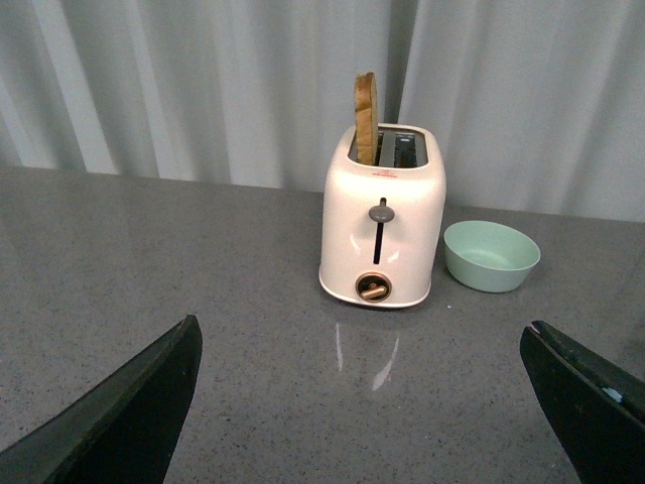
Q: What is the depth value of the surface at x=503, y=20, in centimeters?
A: Somewhere near 55.9 centimeters.
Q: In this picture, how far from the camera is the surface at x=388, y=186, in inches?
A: Roughly 15.0 inches from the viewpoint.
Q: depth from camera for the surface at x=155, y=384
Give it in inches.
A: It's 3.0 inches away.
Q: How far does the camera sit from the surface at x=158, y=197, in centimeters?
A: Somewhere near 73.0 centimeters.
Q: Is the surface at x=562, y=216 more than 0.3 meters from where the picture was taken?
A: Yes
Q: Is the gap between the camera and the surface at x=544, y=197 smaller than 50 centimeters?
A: No
